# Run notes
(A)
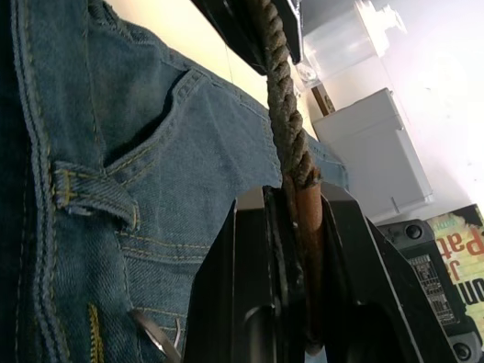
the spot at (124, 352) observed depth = 12.6 cm
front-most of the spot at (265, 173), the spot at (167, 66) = the spot at (167, 66)
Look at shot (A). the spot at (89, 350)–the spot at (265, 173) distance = 22.7 cm
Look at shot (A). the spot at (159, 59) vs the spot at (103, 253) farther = the spot at (159, 59)
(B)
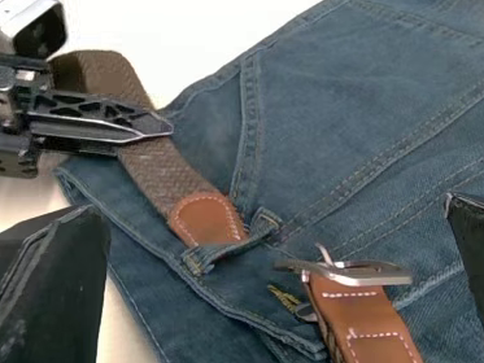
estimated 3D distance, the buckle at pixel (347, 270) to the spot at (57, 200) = 19.0 cm
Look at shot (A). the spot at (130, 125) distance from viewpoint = 18.8 cm
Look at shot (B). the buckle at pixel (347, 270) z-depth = 19.7 cm
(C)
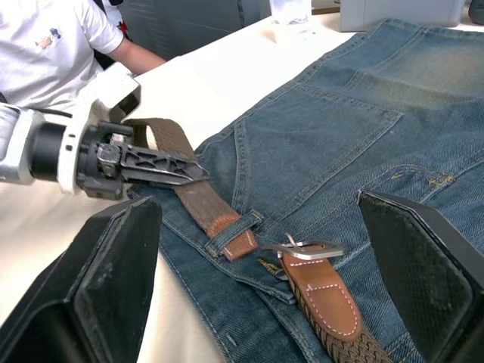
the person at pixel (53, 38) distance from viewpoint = 75.5 cm
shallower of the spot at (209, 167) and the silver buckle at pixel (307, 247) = the silver buckle at pixel (307, 247)
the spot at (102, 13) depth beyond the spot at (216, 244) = 59.2 cm
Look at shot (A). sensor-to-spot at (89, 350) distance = 11.4 cm
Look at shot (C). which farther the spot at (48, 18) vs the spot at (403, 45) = the spot at (48, 18)
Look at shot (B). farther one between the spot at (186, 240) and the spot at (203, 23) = the spot at (203, 23)
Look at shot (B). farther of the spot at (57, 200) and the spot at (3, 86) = the spot at (57, 200)
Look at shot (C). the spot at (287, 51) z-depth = 51.2 cm
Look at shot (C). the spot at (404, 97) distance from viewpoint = 32.9 cm
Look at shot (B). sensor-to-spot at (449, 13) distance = 35.6 cm
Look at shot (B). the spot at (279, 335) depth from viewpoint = 19.4 cm
